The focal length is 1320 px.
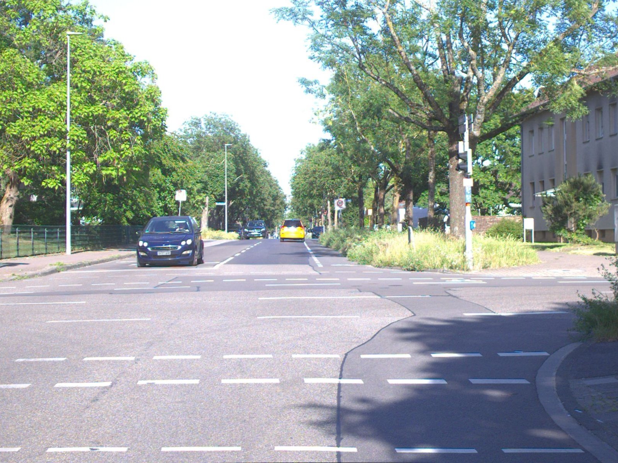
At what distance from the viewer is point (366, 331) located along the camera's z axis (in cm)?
1615

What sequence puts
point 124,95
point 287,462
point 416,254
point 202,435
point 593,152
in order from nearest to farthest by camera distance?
point 287,462
point 202,435
point 416,254
point 124,95
point 593,152

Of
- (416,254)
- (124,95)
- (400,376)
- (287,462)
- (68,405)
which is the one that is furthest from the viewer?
(124,95)

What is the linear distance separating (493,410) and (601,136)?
172 ft

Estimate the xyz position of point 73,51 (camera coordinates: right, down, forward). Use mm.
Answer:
(-9796, -7442, 55141)

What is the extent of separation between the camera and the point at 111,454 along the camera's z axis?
8.16 m

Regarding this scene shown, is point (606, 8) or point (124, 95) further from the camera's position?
point (124, 95)

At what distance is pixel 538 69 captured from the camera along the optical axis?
38069mm

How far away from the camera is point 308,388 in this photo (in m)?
11.2

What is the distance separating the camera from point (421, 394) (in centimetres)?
1080

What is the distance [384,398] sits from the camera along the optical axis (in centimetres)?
1063

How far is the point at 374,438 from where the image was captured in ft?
28.9

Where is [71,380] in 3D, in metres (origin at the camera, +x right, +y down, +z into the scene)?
(-2.11, 1.31, 11.76)

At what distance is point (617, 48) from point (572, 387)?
32.1 meters

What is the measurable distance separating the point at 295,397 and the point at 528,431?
2223 millimetres

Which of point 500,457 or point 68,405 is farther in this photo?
point 68,405

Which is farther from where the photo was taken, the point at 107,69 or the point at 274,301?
the point at 107,69

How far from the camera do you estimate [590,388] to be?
439 inches

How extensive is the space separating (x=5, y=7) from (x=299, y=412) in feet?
160

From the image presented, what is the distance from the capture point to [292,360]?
13071 millimetres

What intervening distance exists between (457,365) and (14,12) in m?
47.8

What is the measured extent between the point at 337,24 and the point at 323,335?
82.3 feet

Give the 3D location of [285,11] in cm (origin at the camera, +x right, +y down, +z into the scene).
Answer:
(-69, -641, 3883)
